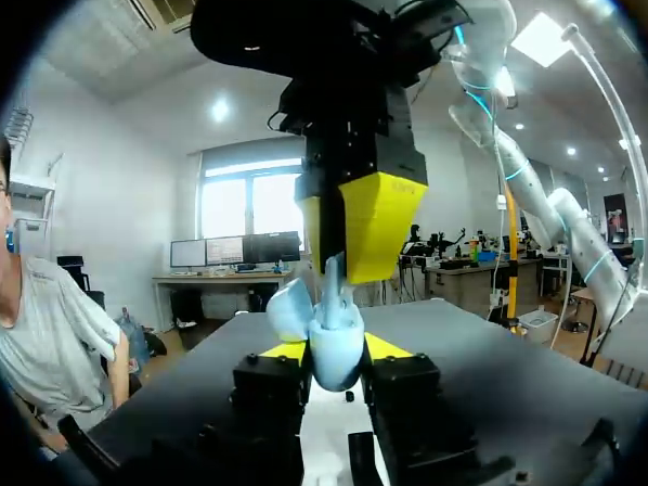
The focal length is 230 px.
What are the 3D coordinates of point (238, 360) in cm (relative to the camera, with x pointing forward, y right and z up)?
(36.1, -16.0, -21.6)

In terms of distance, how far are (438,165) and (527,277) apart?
5.994 ft

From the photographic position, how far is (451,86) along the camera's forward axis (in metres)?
1.821

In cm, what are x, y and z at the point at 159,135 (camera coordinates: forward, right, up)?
(214.4, -214.6, 140.6)

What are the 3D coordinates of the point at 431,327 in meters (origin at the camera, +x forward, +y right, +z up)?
(0.456, 0.246, -0.192)

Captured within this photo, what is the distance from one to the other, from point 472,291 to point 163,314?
10.474 ft

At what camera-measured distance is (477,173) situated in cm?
257.6

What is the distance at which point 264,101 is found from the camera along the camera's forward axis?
6.912 feet

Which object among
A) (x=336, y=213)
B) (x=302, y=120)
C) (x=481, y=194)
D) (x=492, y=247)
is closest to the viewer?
(x=336, y=213)

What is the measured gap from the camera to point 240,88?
1.832m

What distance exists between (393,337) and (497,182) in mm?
3364

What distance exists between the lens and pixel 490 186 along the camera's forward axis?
2551 mm

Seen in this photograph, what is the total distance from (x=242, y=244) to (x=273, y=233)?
0.376 meters

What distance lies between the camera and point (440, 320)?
48.8cm

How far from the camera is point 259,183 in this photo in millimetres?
2939

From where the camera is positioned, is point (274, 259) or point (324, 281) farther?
point (274, 259)

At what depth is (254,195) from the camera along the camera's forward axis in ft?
9.621

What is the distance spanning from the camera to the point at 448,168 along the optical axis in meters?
2.617

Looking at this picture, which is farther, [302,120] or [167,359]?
[167,359]

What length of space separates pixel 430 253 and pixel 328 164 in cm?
178.6

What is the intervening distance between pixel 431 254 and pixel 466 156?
1.945 metres

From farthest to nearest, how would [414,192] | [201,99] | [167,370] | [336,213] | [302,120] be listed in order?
[201,99]
[167,370]
[302,120]
[336,213]
[414,192]

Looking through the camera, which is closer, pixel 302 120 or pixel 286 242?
pixel 302 120
